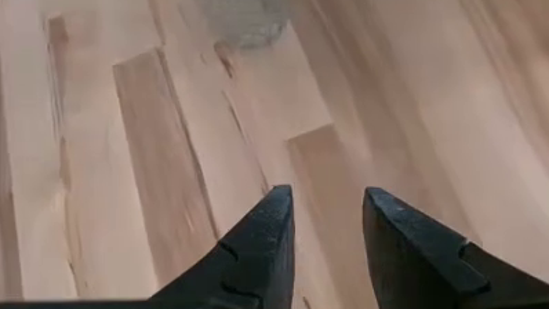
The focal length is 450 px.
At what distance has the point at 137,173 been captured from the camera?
297 millimetres

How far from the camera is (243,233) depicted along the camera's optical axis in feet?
0.261

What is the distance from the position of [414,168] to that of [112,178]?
0.193m

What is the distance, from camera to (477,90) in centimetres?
26.2

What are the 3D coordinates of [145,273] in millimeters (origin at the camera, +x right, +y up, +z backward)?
(-78, -72, -279)

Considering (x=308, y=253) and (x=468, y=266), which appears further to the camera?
(x=308, y=253)

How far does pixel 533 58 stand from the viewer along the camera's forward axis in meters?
0.259

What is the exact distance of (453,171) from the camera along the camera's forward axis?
0.832 feet

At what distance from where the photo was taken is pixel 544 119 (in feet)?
0.817

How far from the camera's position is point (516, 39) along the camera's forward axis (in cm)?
26.4

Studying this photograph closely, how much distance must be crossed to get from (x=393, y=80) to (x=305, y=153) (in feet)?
0.236

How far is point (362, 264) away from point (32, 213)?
0.218m

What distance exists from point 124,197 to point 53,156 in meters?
0.065

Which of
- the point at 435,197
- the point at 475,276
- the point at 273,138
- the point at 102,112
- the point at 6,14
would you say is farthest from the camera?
the point at 6,14

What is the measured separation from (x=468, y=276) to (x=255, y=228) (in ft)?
0.119

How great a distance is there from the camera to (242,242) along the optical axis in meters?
0.076

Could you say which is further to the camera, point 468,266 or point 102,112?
point 102,112

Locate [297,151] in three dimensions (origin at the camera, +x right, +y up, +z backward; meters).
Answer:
(0.014, 0.003, -0.278)

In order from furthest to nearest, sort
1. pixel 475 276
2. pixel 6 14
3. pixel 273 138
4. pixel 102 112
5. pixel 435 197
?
1. pixel 6 14
2. pixel 102 112
3. pixel 273 138
4. pixel 435 197
5. pixel 475 276

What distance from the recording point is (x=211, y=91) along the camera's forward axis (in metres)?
0.302

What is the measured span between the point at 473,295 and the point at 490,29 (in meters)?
0.257

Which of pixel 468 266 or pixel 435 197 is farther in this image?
pixel 435 197

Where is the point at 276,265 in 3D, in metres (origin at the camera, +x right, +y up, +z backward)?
(0.000, -0.017, -0.072)
